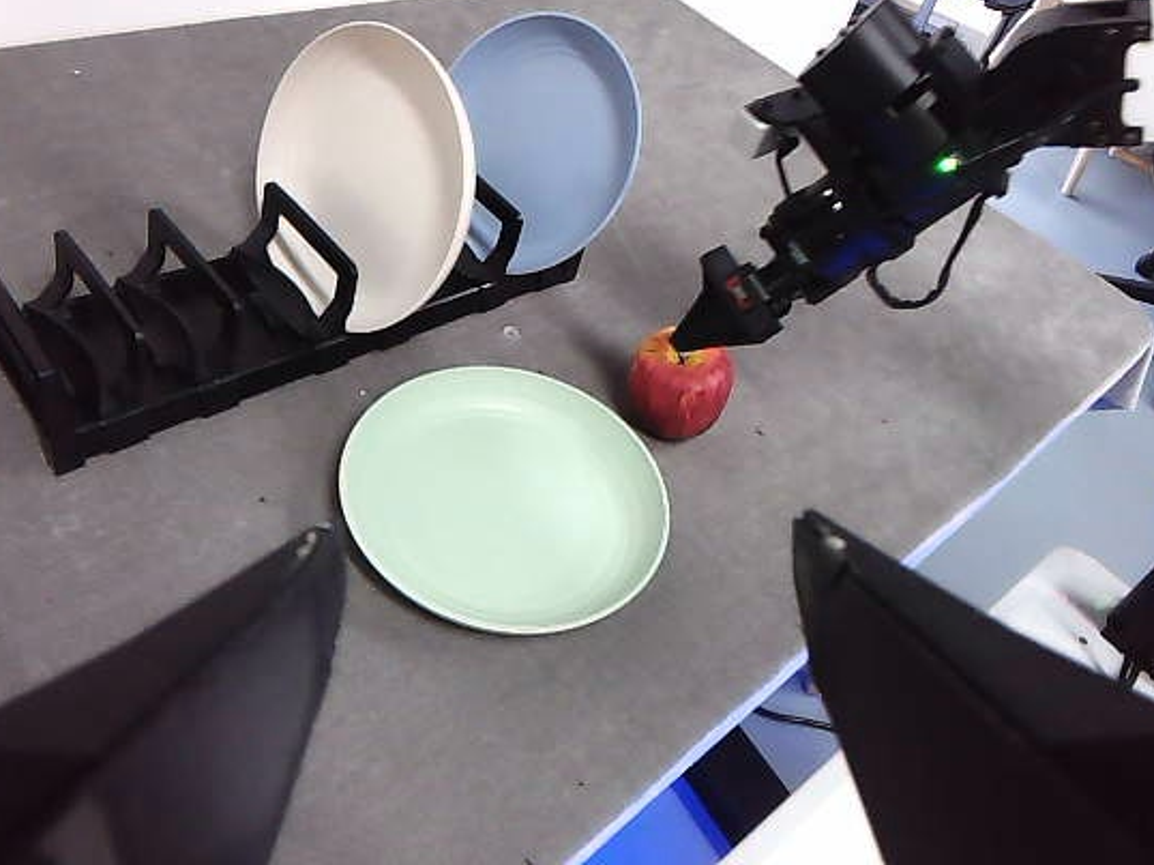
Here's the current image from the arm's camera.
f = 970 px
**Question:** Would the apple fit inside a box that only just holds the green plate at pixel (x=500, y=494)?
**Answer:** yes

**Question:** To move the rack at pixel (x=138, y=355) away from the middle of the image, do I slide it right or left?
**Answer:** left

